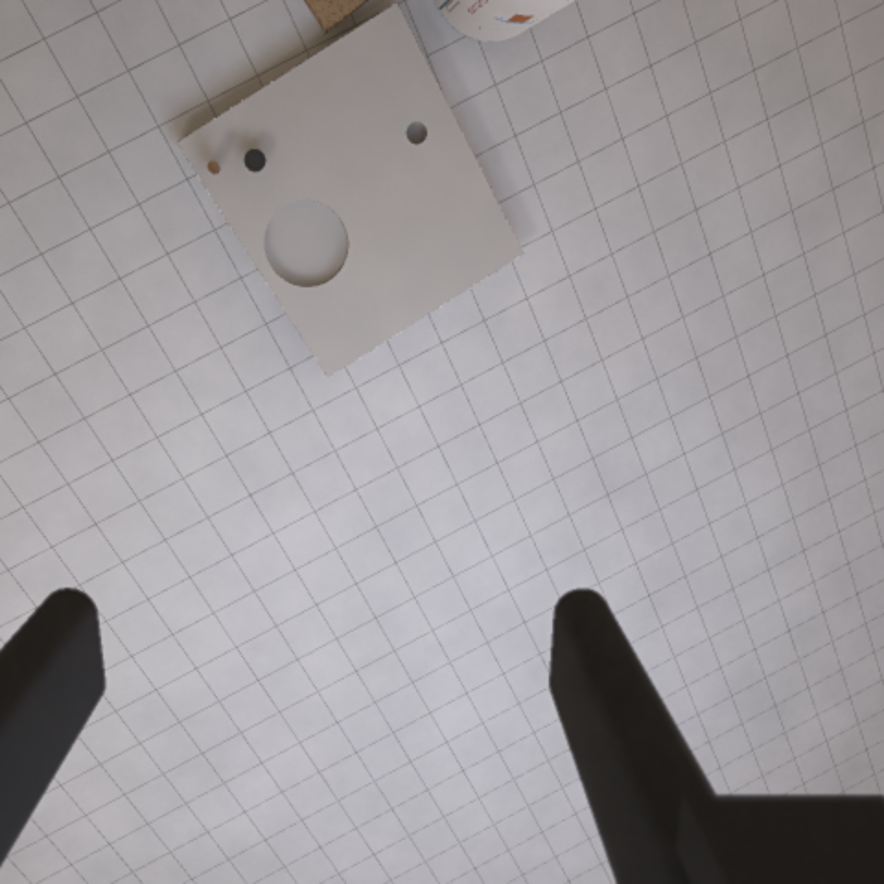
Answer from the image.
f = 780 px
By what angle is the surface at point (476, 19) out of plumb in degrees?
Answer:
0
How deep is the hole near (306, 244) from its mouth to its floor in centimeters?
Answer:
0.8
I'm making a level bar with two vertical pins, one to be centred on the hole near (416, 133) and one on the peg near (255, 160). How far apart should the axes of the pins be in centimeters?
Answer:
9.4
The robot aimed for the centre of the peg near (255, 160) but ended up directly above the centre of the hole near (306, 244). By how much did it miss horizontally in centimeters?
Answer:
5.3
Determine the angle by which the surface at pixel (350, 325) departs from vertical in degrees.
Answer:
90
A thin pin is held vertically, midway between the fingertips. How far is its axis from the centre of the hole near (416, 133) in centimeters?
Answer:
14.2
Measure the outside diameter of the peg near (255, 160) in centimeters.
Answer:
1.2
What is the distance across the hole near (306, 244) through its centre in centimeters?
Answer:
4.9
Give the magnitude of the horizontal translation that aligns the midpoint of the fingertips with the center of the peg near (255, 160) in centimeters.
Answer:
9.2
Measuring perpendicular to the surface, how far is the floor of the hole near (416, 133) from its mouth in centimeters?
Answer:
1.0
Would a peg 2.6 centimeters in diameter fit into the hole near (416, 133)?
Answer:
no
